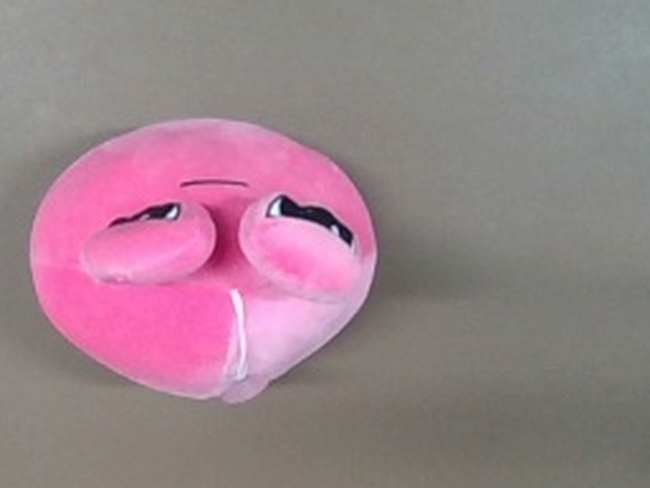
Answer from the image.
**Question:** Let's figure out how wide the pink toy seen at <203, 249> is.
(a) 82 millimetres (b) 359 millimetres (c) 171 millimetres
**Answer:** c

